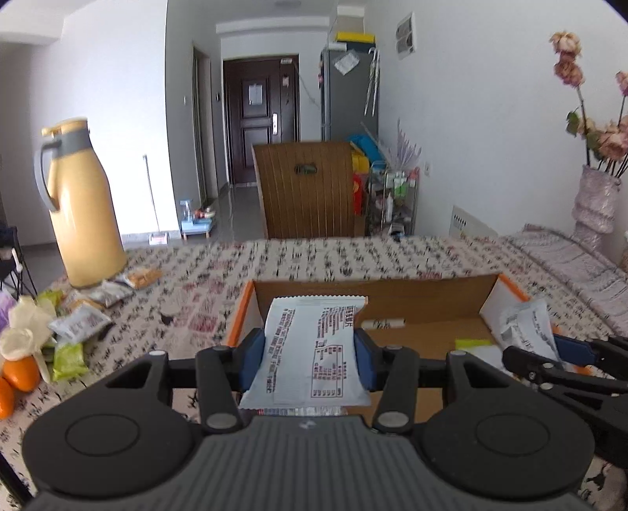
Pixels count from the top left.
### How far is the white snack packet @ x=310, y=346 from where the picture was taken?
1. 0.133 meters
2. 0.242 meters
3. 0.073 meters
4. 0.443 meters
1

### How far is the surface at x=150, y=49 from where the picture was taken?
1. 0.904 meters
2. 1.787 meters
2

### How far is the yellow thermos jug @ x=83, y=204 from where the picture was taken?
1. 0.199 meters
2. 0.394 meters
2

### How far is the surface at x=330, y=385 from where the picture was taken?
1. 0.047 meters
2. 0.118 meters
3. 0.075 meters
2

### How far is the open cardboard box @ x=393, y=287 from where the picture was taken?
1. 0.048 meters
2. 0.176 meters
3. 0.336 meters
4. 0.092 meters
3

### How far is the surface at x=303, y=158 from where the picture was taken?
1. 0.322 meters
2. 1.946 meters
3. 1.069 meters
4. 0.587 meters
3

